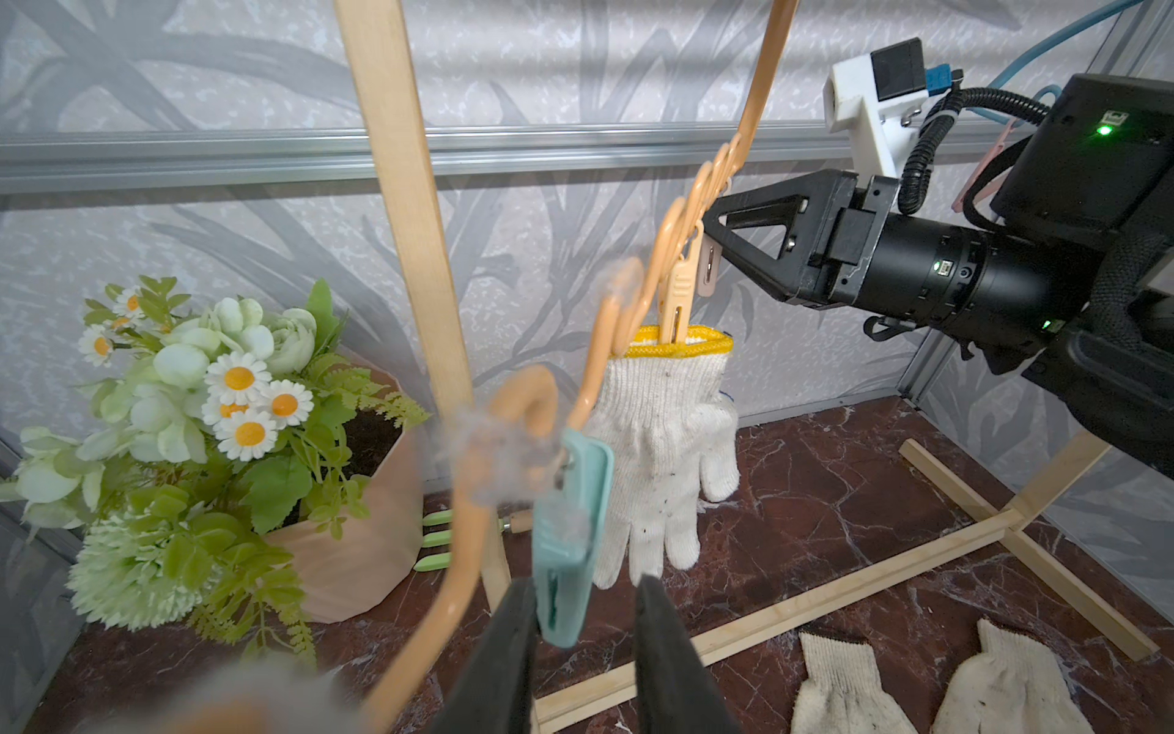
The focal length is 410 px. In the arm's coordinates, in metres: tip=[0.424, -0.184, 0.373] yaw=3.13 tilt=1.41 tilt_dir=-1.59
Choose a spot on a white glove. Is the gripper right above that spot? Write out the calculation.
White glove: at (841, 704)
Going straight down, the gripper lands at: (584, 607)
Error right in the picture ≈ 0.245 m
Error up in the picture ≈ 0.086 m (as if seen from straight overhead; perspective puts the point's pixel below the landing spot)
Picture right, in the arm's axes = (cos(yaw), sin(yaw)) = (cos(3.13), sin(3.13)) = (-1.000, 0.012)
Picture up, in the arm's axes = (-sin(yaw), cos(yaw)) = (-0.012, -1.000)
Move = error right × picture right + error up × picture up = 0.245 × (-1.000, 0.012) + 0.086 × (-0.012, -1.000) = (-0.246, -0.083) m
New position = tip + move = (0.424, -0.184) + (-0.246, -0.083) = (0.178, -0.267) m
Length of the move = √((-0.246)² + (-0.083)²) = 0.260 m
Lined up (within 0.02 m)? 0.260 ≥ 0.02, so no
